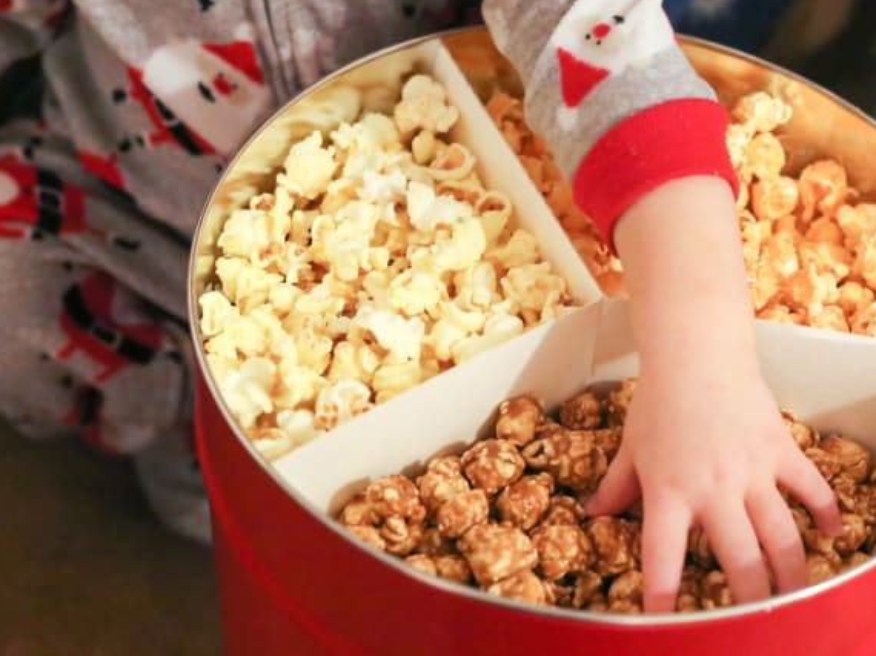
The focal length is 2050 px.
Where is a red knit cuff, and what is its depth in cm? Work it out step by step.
Position in the image: (652, 157)
Endpoints: (575, 200), (729, 115)
Apparent size = √((729 - 575)² + (200 - 115)²) = 176 px
Actual size ≈ 5.3 cm
Depth = focal length · actual size / apparent size = 2050 · 5.3 / 176 = 61.7 cm
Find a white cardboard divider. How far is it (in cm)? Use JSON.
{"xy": [606, 347], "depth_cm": 64.3}
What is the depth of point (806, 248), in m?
0.68
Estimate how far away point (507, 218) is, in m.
0.67
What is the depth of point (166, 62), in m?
0.73
